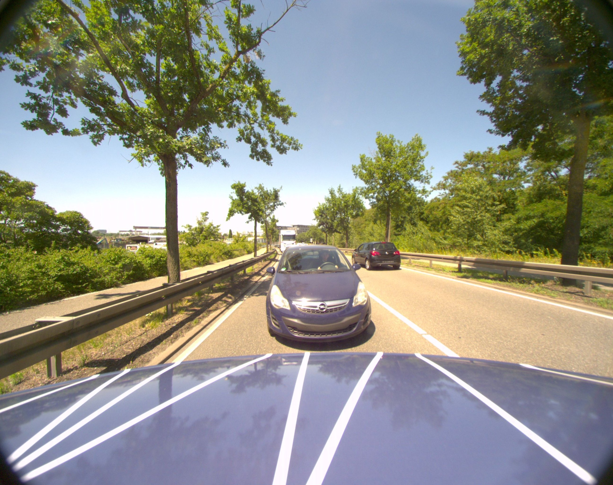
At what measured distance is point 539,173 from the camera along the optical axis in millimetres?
18724

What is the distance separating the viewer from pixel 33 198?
35.6 ft

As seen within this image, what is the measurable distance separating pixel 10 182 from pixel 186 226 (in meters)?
11.9

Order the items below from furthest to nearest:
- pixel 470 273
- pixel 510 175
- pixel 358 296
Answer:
pixel 510 175 > pixel 470 273 > pixel 358 296

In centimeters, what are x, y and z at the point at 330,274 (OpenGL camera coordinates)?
(46, -60, -434)

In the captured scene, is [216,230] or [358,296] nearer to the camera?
[358,296]

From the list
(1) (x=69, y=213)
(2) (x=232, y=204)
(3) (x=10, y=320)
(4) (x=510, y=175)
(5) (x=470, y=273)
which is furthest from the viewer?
(4) (x=510, y=175)

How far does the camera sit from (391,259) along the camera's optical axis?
9.63 meters

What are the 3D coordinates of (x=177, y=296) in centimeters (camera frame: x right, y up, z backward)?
(-242, -96, -400)

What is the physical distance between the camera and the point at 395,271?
449 inches

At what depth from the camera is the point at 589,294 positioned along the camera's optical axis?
497 cm

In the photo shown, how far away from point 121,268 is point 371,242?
37.2 m

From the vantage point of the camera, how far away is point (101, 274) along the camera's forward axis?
23.4 ft

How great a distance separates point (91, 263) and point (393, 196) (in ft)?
59.1

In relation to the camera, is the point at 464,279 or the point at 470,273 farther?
the point at 470,273

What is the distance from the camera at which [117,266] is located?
822 cm

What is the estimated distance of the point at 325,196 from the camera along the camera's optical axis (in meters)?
29.0

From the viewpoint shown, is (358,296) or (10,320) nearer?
(358,296)

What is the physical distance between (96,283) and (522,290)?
12.6 metres

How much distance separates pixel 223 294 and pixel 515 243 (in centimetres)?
2410

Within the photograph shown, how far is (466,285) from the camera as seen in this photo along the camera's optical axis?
7413 millimetres

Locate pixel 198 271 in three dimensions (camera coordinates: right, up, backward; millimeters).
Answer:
(-6243, -1512, -12327)

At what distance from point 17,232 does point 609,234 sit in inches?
1057
